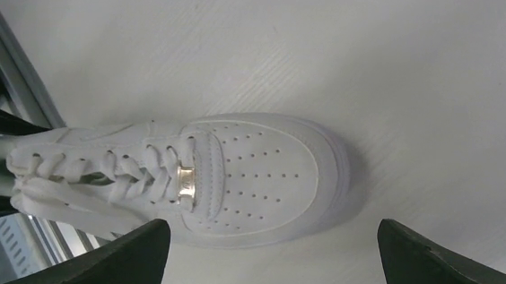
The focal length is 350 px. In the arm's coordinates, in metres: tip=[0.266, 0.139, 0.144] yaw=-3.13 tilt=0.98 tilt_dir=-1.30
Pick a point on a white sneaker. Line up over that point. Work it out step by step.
White sneaker: at (244, 179)
Spot straight below the gripper: (318, 218)
Error right in the picture ~ -0.043 m
Error up in the picture ~ 0.024 m
Picture right, in the arm's axes = (cos(yaw), sin(yaw)) = (cos(-3.13), sin(-3.13)) = (-1.000, -0.012)
Picture up, in the arm's axes = (-sin(yaw), cos(yaw)) = (0.012, -1.000)
Move = error right * picture right + error up * picture up = -0.043 * (-1.000, -0.012) + 0.024 * (0.012, -1.000) = (0.043, -0.023) m
Target = tip + move = (0.266, 0.139) + (0.043, -0.023) = (0.309, 0.116) m
Length of the move = sqrt(0.043**2 + (-0.023)**2) = 0.049 m
Already lined up (within 0.02 m)? 0.049 >= 0.02, so no
